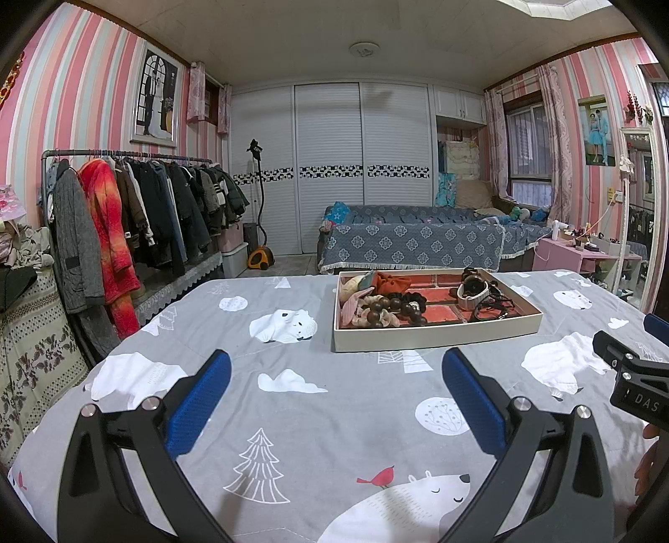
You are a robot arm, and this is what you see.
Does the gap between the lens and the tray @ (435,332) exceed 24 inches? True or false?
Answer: False
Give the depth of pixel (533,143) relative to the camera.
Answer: 229.6 centimetres
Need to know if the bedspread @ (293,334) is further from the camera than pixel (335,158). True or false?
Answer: False
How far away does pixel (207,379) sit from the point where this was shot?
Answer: 8.1 centimetres
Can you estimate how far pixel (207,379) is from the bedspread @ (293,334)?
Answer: 30.3 centimetres
